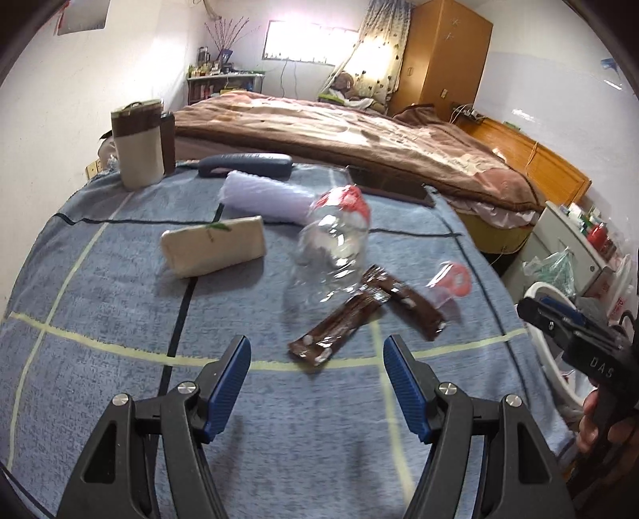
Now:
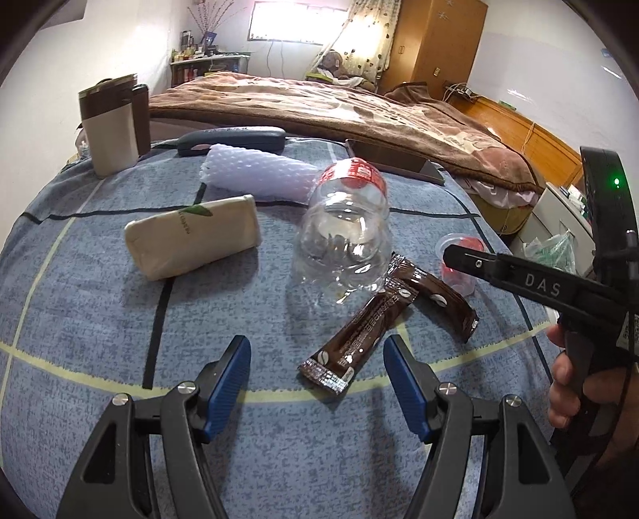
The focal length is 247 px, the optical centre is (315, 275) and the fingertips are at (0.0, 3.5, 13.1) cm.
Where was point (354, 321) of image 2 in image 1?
[333, 315]
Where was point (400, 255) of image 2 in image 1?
[381, 267]
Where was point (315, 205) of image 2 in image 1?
[309, 225]
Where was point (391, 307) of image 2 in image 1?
[366, 306]
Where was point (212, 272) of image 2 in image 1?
[227, 274]
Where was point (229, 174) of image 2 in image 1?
[243, 197]
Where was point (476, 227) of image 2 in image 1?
[457, 245]
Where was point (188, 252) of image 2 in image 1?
[210, 258]
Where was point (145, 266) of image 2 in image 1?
[176, 266]
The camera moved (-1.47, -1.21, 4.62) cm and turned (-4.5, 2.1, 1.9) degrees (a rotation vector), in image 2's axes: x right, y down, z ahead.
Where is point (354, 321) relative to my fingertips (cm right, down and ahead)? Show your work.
In image 1: (333, 315)
Lens distortion: small
Without the rotation = (333, 315) rotated by (4.5, -2.1, -1.9) degrees = (325, 295)
Disparity in x = 325 - 354 = -29 px
Pixels from centre = 325 - 315 = 10 px
Depth = (focal length * move right - pixels from centre * move ahead) / disparity = (247 * (-1.47) - 10 * 4.62) / (-29) = (-363.09 - 46.2) / (-29) = -409.29 / (-29) = 14.1 cm
Right of the camera = (x - centre x) * depth / focal length = (354 - 315) * 14.1 / 247 = 2.2 cm
Down from the camera = (y - centre y) * depth / focal length = (321 - 275) * 14.1 / 247 = 2.6 cm
From the fingertips = (right, down, depth) - fingertips = (2.2, 2.6, 14.1) - (0.0, 3.5, 13.1) = (2.2, -0.9, 1.0) cm
Between the fingers? maybe
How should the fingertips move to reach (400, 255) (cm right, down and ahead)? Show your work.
In image 1: (381, 267)
Lens distortion: too large to triangulate
Depth by eye: about 18.8 cm
Right of the camera: about 6.8 cm
Down from the camera: about -1.6 cm
From the fingertips = (right, down, depth) - fingertips = (6.8, -1.6, 18.8) - (0.0, 3.5, 13.1) = (6.8, -5.1, 5.7) cm
Between the fingers? no
